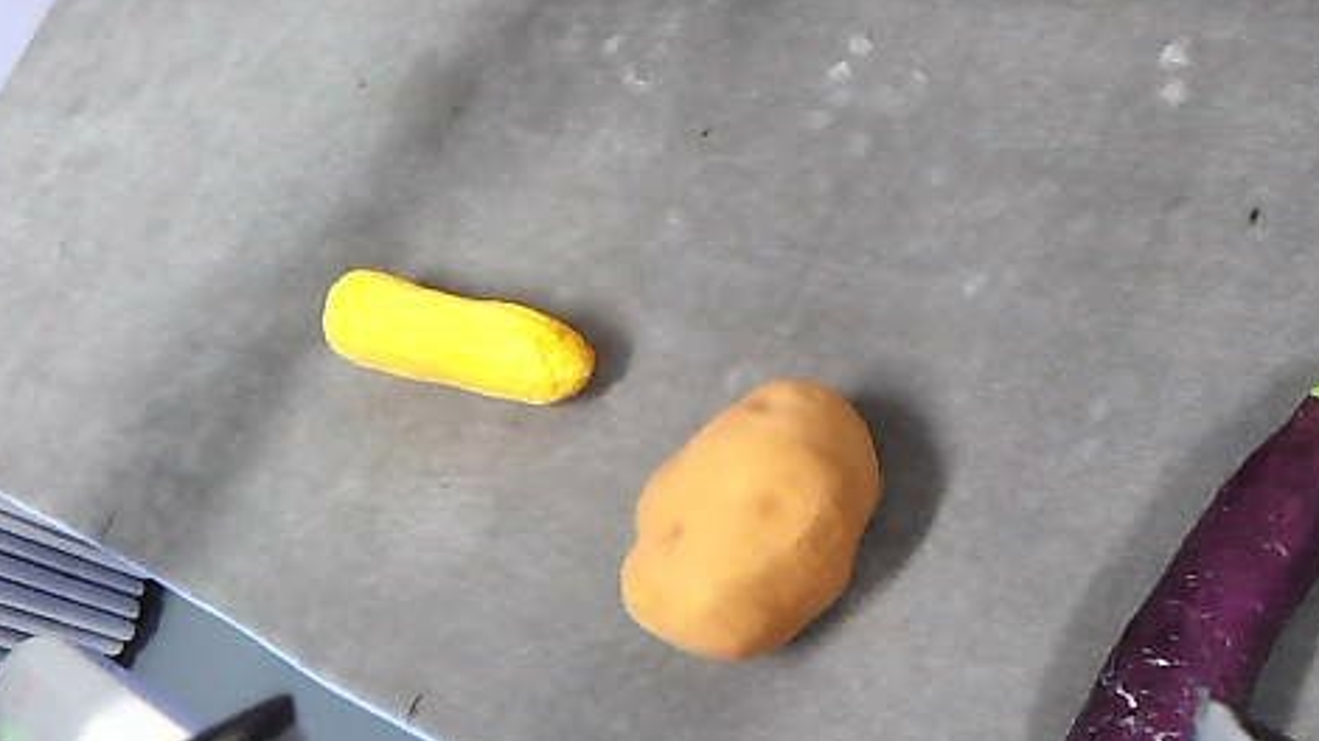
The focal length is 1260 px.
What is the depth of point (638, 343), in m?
0.48
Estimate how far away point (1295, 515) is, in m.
0.32
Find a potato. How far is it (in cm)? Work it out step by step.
Position in the image: (750, 523)
Endpoints: (647, 627), (864, 424)
Span in the image = √((864 - 647)² + (627 - 424)²) = 297 px
Physical span ≈ 9.0 cm
Depth = focal length · physical span / span in the image = 1260 · 9.0 / 297 = 38.2 cm
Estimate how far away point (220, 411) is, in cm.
58.6
